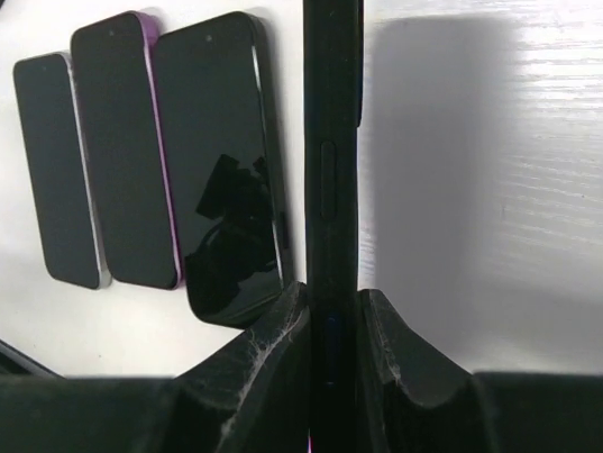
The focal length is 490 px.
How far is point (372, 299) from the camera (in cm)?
12.6
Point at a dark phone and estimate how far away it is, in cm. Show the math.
Position in the image: (40, 72)
Opposite edges: (38, 56), (78, 284)
Apparent span = sqrt((78 - 38)^2 + (284 - 56)^2) = 231 px
True span: about 14.5 cm
Distance = focal length * true span / apparent span = 490 * 14.5 / 231 = 30.8 cm
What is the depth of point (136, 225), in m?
0.273
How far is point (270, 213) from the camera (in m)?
0.218
